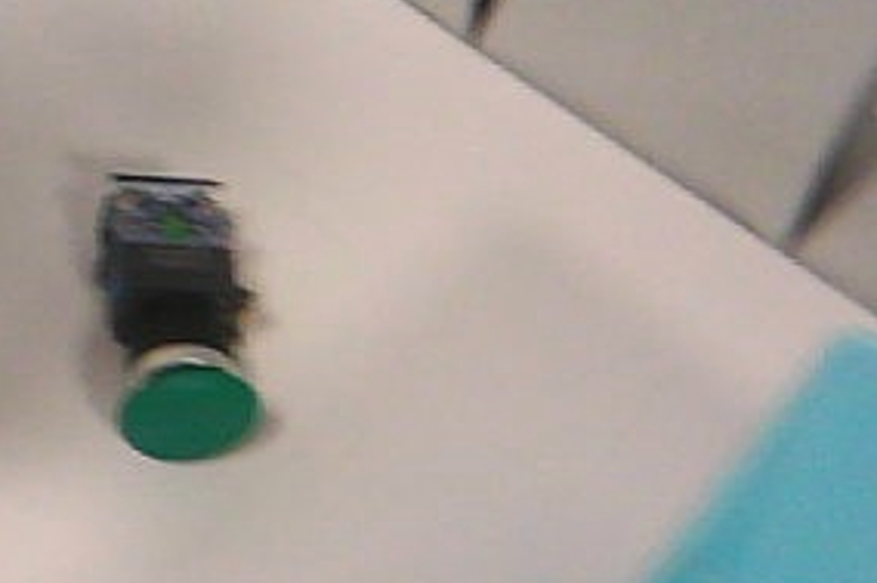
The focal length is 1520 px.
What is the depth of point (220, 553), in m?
0.411
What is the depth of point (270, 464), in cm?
42.9
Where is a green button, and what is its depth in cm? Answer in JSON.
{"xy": [189, 411], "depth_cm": 40.1}
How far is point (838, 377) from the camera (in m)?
0.368
